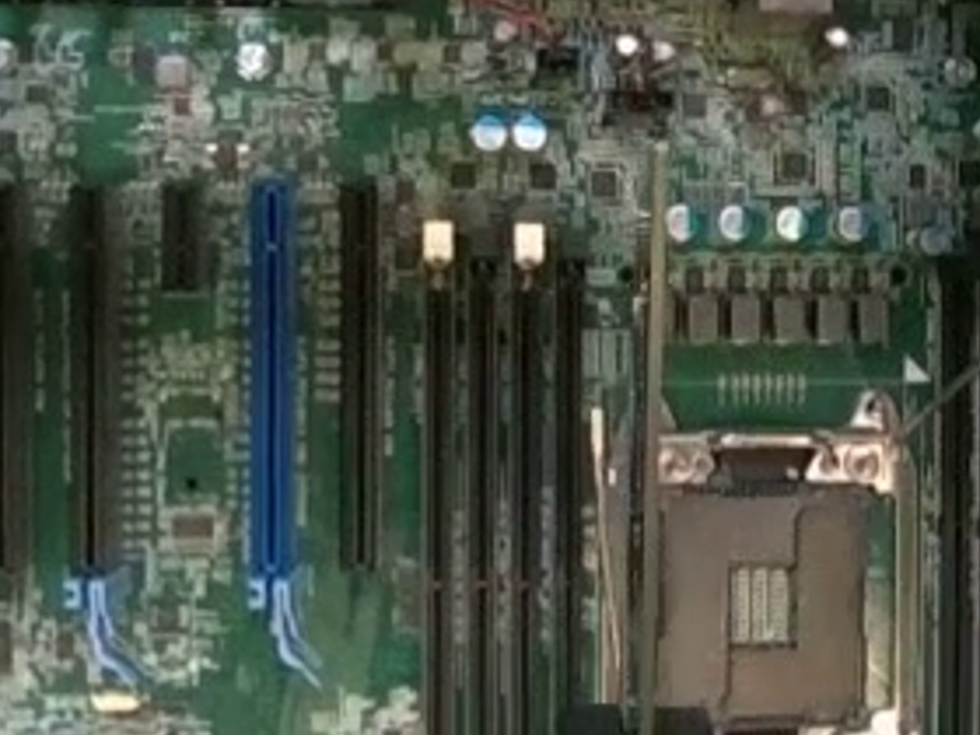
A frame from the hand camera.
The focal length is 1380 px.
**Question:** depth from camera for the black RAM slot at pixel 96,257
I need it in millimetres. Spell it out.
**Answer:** Three hundred seventeen millimetres.

